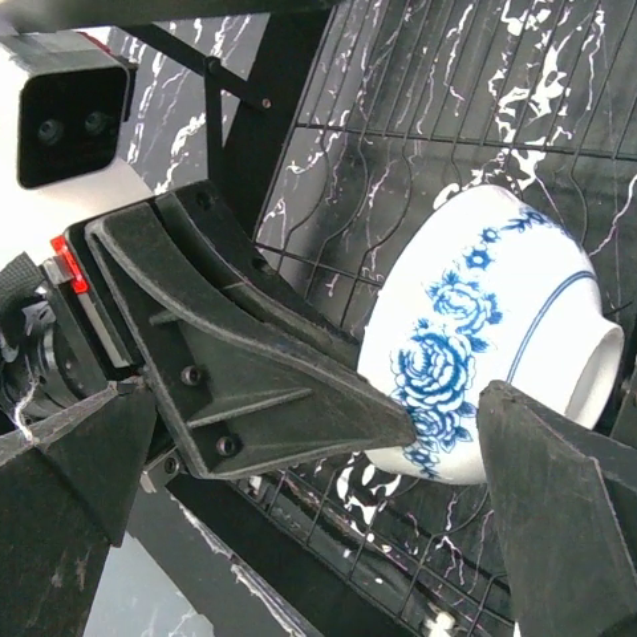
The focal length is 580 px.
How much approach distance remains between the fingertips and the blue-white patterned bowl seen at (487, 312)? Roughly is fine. about 3 centimetres
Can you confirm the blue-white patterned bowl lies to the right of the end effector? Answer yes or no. yes
